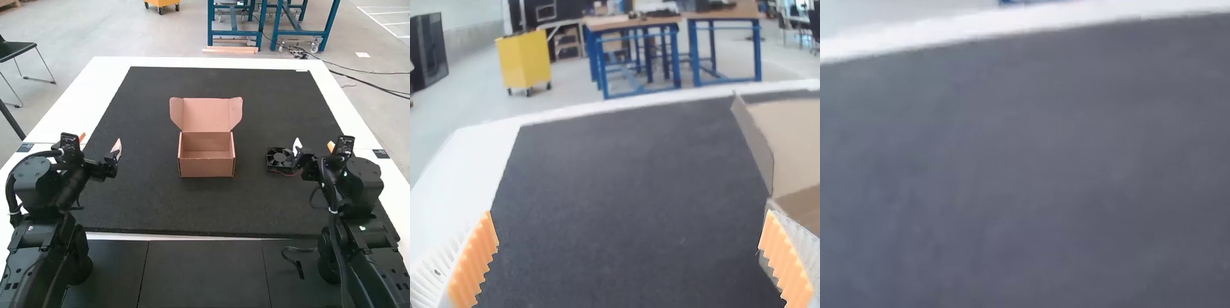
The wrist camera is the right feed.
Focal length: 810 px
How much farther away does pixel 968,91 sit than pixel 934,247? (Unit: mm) 274
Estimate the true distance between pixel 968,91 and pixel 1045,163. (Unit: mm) 207
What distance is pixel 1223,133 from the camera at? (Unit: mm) 642
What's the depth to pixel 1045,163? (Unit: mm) 638
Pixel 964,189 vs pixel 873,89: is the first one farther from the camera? no
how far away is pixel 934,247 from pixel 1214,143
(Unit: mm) 238
